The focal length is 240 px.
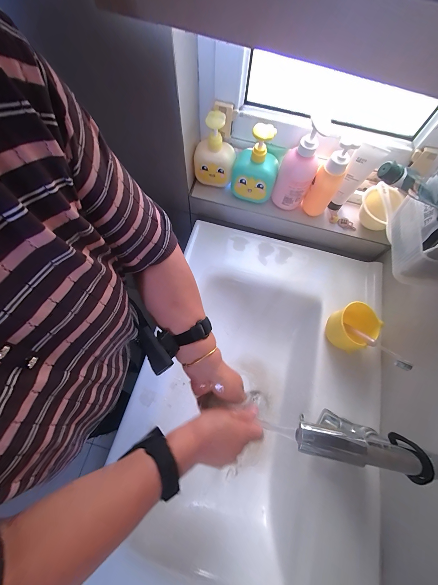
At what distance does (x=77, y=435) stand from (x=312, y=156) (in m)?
0.602

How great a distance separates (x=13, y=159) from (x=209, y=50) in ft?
1.430

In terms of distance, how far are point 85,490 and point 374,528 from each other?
480mm

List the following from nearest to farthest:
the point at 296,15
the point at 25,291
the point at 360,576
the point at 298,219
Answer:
the point at 25,291
the point at 296,15
the point at 360,576
the point at 298,219

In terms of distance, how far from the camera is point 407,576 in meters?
0.371

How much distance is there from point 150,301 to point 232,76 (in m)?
0.429

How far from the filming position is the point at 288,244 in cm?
63.1

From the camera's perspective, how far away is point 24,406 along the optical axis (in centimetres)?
19.8

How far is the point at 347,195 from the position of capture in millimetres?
572

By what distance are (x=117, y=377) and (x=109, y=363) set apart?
0.122 ft

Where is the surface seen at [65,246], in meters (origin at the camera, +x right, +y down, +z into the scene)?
(-0.130, -0.039, 0.202)

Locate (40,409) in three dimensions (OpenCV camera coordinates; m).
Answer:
(-0.159, 0.104, 0.213)

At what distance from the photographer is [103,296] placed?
0.851 feet

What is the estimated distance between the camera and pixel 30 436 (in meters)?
0.207

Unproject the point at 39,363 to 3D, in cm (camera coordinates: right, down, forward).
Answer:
(-15.7, 6.2, 20.9)

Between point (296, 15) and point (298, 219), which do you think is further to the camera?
point (298, 219)

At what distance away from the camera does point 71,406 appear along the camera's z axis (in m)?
0.252

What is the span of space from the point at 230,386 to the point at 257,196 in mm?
439

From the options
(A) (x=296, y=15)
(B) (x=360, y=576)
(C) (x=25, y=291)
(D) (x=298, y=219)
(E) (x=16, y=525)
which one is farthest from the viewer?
(D) (x=298, y=219)

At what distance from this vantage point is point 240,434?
34.8cm

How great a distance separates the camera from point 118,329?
0.963 ft

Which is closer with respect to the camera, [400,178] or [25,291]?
[25,291]
